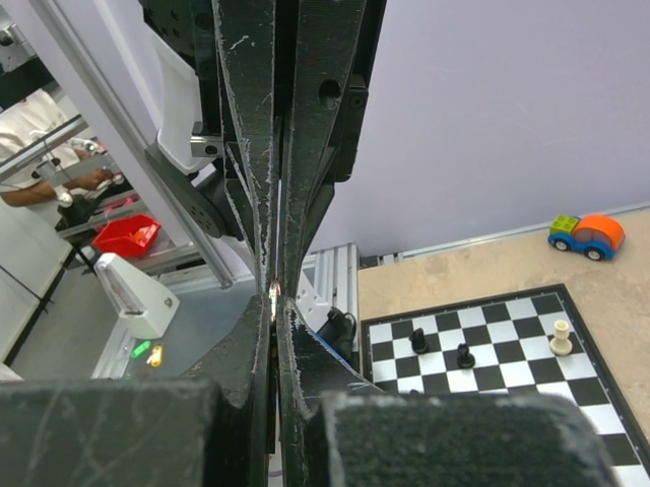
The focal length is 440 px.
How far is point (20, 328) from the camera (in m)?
2.669
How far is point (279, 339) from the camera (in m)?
0.102
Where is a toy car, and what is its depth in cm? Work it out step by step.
Pixel: (591, 235)
Edges: (586, 216), (586, 256)
Size in pixels = 256 - 216 = 40 px
Real size ≈ 6.4 cm
Distance from the camera = focal length × real size / size in pixels = 440 × 6.4 / 40 = 70.4 cm
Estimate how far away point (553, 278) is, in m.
0.700
